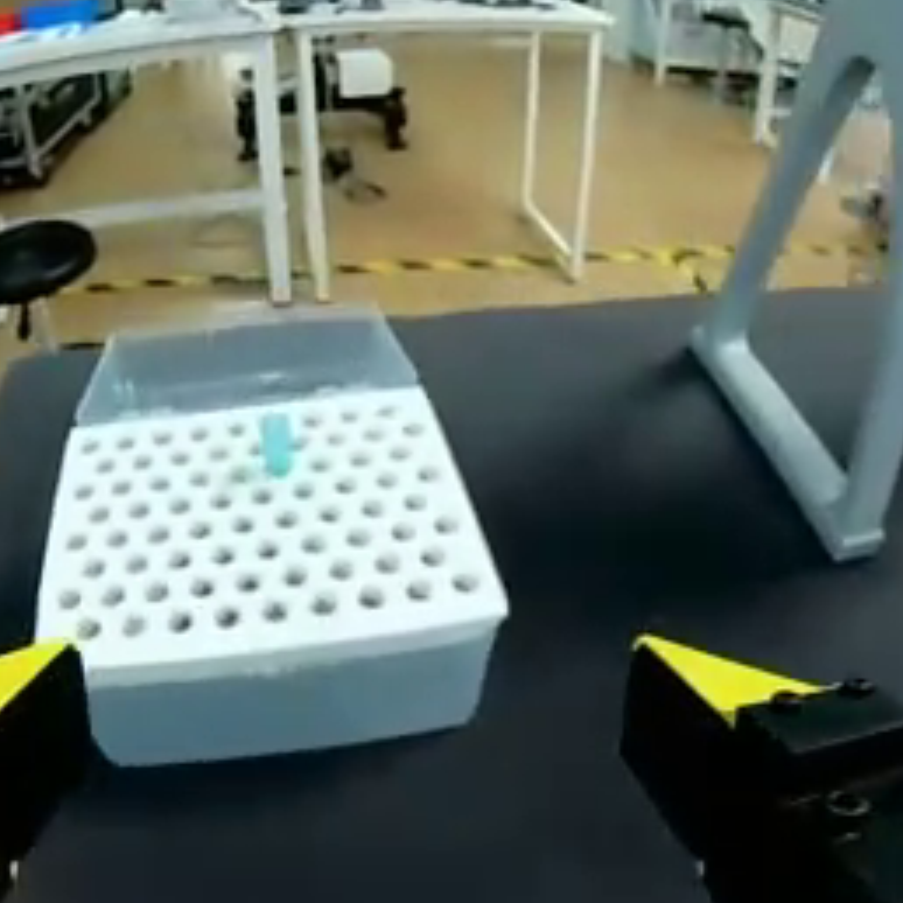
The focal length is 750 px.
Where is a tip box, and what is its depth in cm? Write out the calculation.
Pixel: (260, 554)
Endpoints: (42, 561), (473, 507)
Span in pixels = sqrt((473 - 42)^2 + (561 - 507)^2) = 434 px
Actual span: about 13.1 cm
Distance from the camera = focal length * actual span / span in pixels = 750 * 13.1 / 434 = 22.6 cm
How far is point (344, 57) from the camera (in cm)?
290.1
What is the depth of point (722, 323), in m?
0.367
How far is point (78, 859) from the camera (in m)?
0.185
